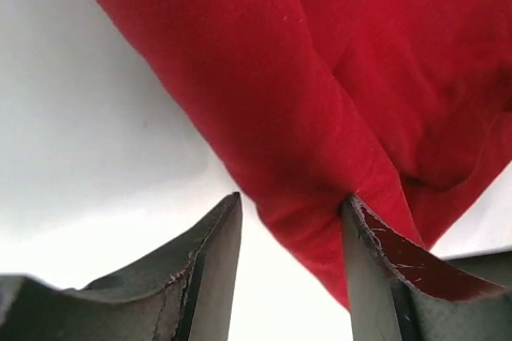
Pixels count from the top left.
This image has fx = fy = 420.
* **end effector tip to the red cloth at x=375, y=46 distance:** 7.8 cm
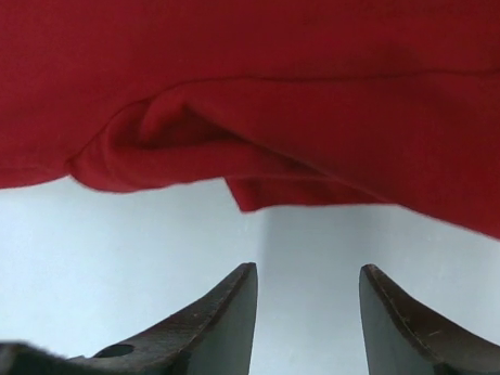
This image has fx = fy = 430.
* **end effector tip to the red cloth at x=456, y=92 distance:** 8.5 cm
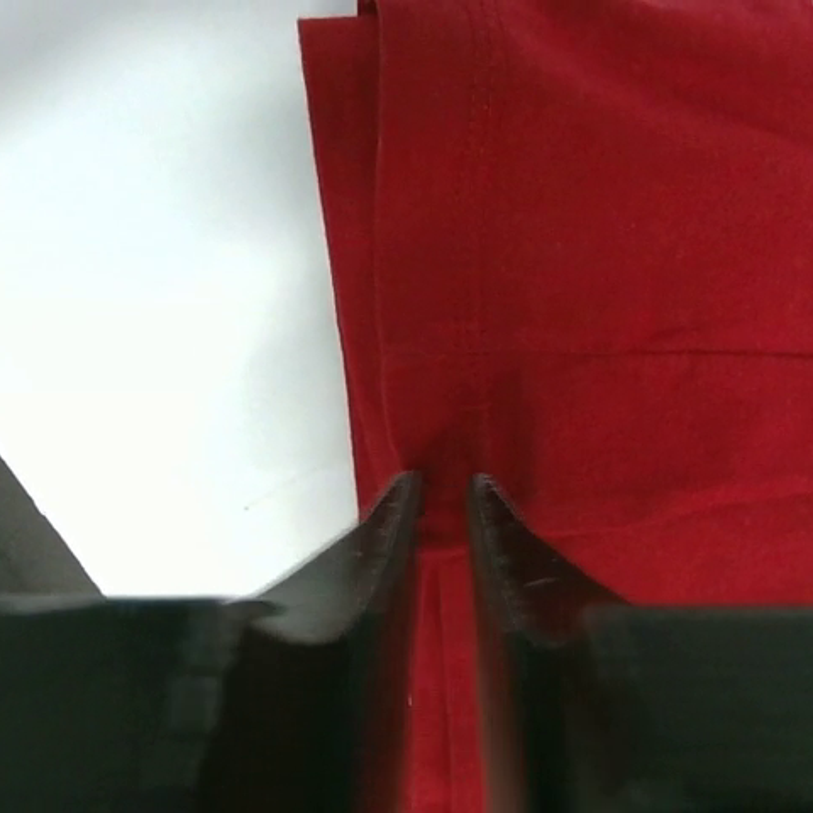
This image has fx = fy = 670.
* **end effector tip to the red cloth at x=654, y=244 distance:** 7.8 cm
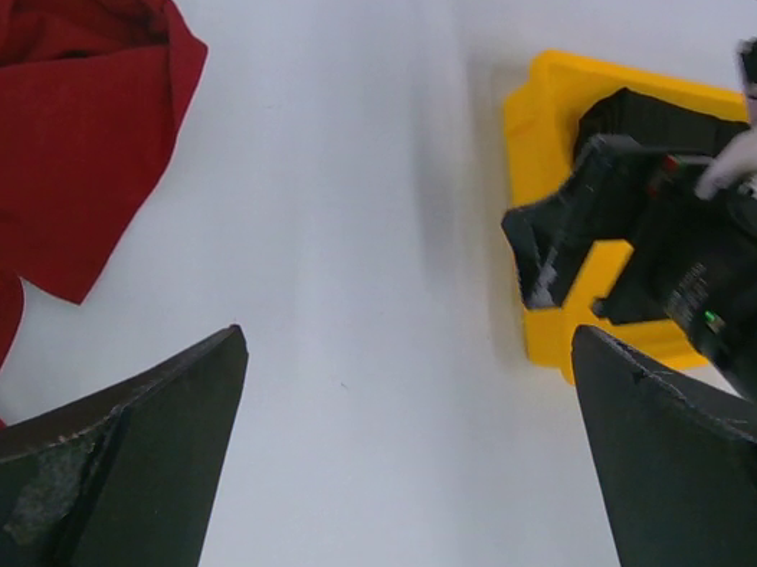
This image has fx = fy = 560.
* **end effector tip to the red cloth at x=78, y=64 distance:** 23.2 cm
